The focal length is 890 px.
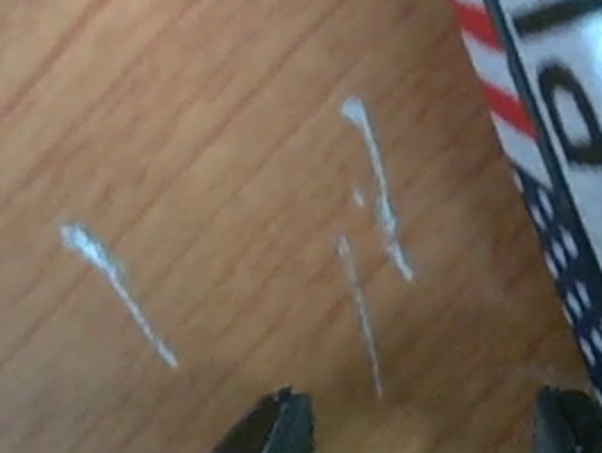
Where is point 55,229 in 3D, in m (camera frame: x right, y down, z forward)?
(-0.026, 0.000, 0.098)

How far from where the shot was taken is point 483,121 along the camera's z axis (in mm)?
93

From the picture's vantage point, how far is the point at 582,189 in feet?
0.219

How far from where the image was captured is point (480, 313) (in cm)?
9.7

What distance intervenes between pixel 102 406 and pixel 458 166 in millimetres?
46

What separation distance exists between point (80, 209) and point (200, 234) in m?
0.013

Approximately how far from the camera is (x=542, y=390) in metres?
0.092

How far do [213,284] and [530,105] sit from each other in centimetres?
4.4

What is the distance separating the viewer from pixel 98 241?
0.323ft

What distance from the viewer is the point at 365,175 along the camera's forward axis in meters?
0.095

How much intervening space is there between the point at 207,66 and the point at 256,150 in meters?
0.010

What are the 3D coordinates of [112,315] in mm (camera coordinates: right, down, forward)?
(-20, 9, 100)

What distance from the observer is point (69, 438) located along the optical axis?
103mm

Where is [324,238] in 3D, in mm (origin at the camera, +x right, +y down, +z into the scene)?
(3, 1, 97)

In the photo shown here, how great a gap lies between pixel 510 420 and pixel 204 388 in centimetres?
3.4

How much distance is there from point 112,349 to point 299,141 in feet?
0.099

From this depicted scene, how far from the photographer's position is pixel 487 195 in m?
0.095

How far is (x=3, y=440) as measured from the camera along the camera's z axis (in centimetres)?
10.3
